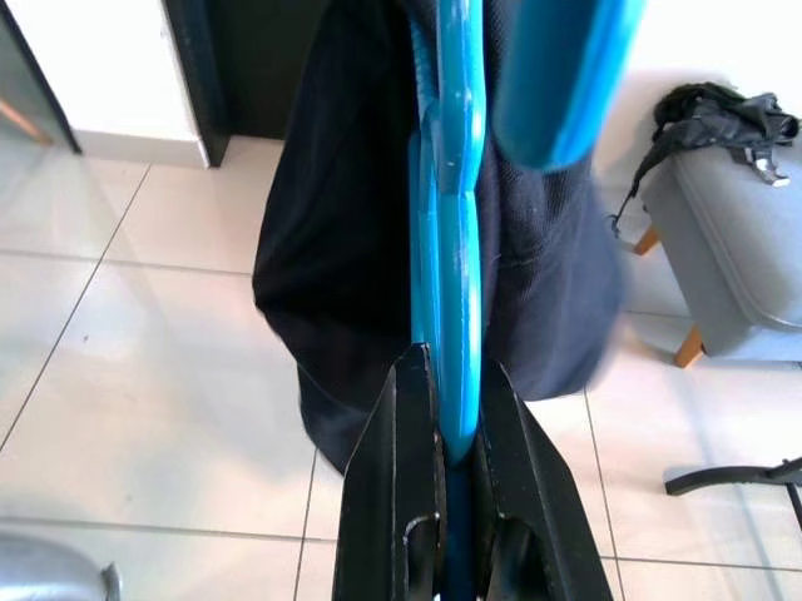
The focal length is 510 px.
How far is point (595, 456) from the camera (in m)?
0.968
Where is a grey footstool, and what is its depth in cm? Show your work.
Position in the image: (728, 228)
Opposite edges: (718, 148), (718, 356)
Size in pixels = 356 − 148 = 208 px
Actual size ≈ 40.0 cm
Depth = focal length × actual size / size in pixels = 510 × 40.0 / 208 = 98.1 cm
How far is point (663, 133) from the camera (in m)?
1.042
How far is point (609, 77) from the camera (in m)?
0.063
